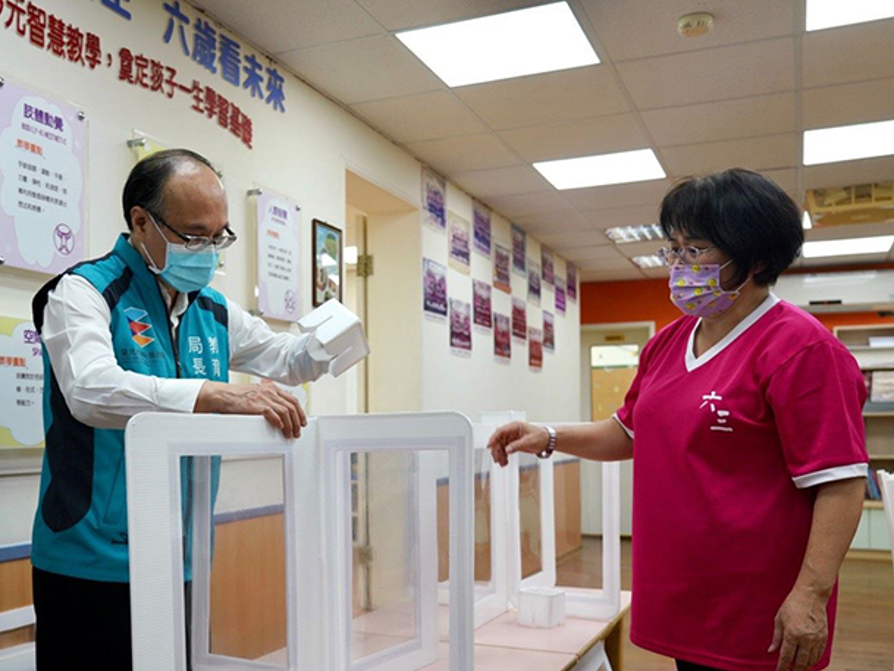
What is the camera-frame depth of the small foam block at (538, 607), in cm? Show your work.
Opposite edges: (516, 607), (565, 607)
True span parallel to the image plane ≈ 12.5 cm
Span in pixels = 565 - 516 = 49 px
Focal length ≈ 950 px
Depth = focal length · true span / span in pixels = 950 · 12.5 / 49 = 242.3 cm
